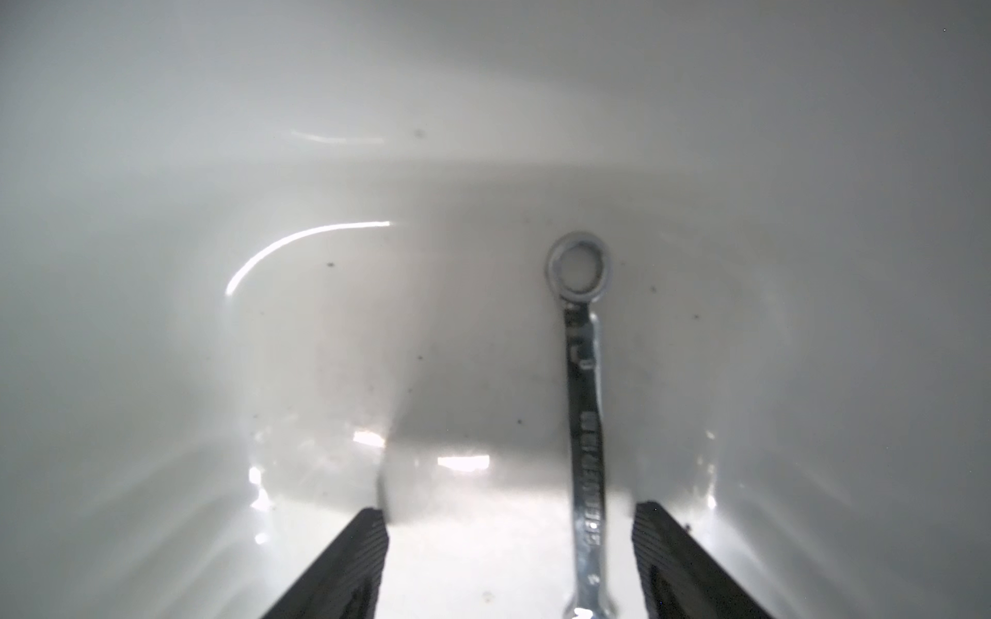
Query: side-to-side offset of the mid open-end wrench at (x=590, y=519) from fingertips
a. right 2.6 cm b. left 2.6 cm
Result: a. right 2.6 cm
